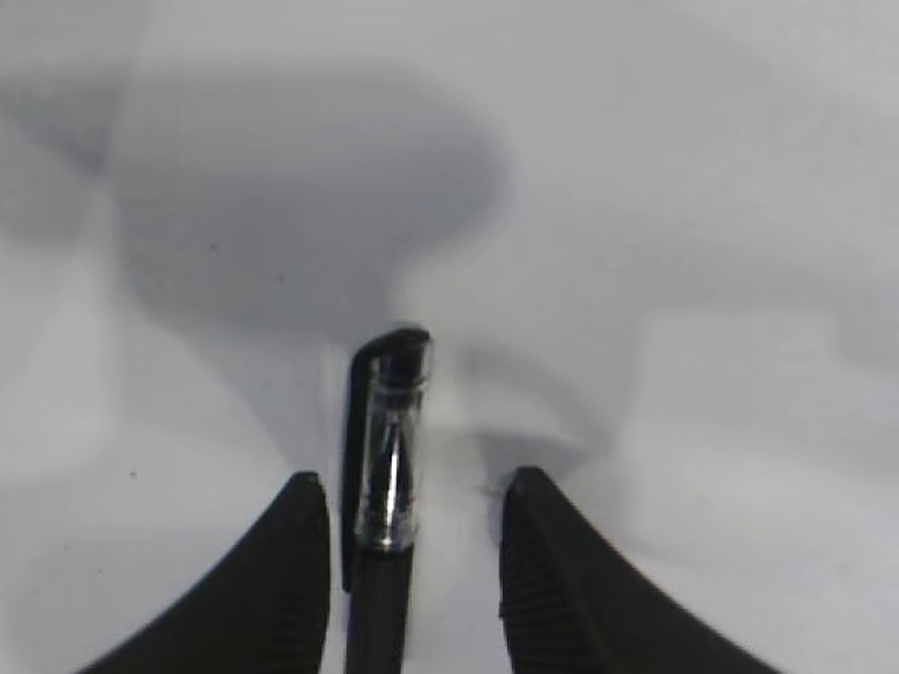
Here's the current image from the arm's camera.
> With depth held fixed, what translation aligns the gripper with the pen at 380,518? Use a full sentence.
Getting the TCP in line with the pen at 380,518 takes 0.005 m left and 0.004 m down.
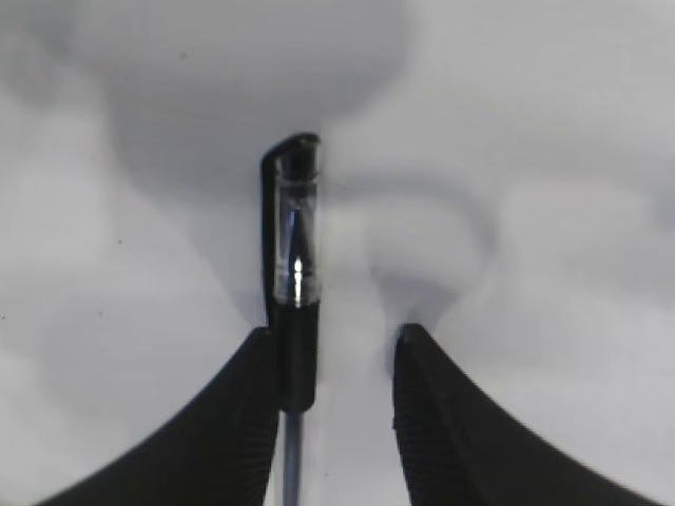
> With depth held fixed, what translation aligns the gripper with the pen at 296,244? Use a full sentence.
Getting the TCP in line with the pen at 296,244 takes 0.008 m left and 0.028 m up.
